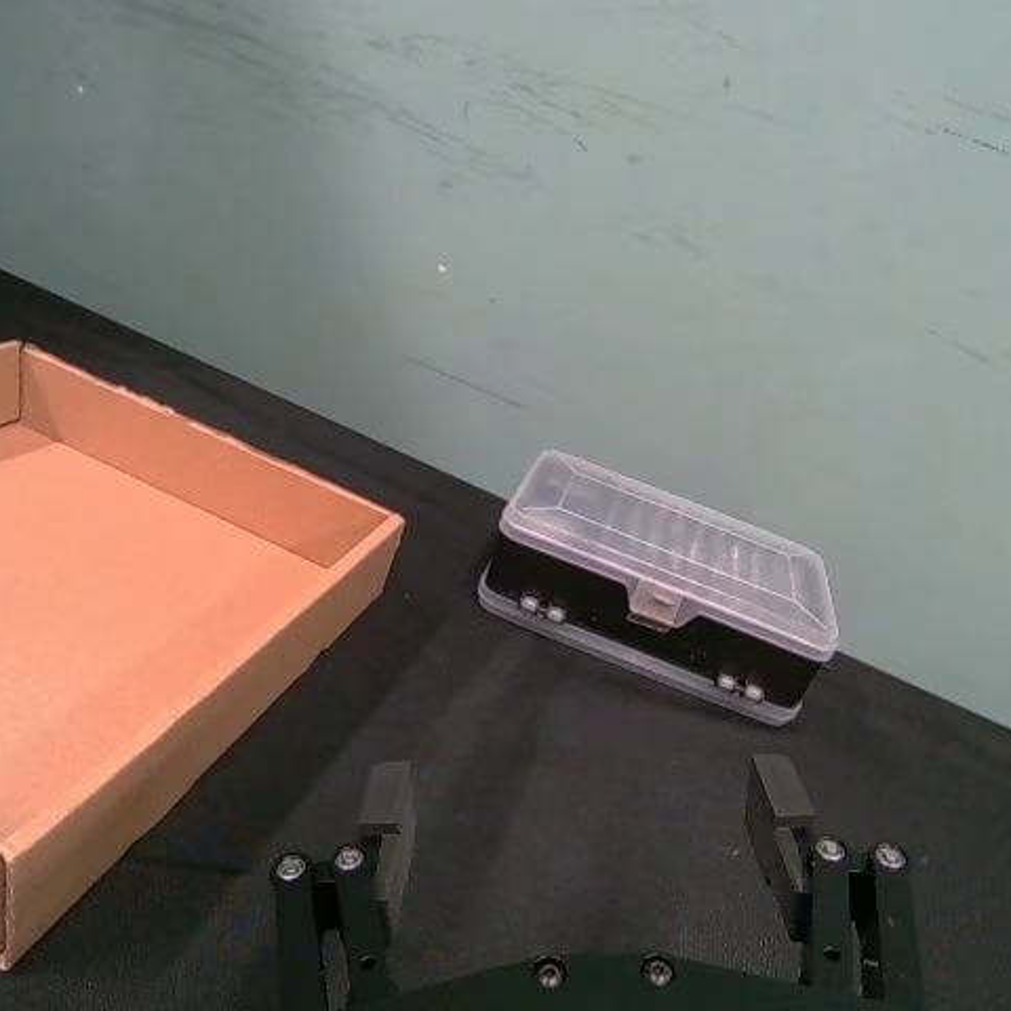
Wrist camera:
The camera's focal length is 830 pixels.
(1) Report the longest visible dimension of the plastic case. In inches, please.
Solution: 5.9
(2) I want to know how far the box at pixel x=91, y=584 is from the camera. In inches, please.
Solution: 12.2
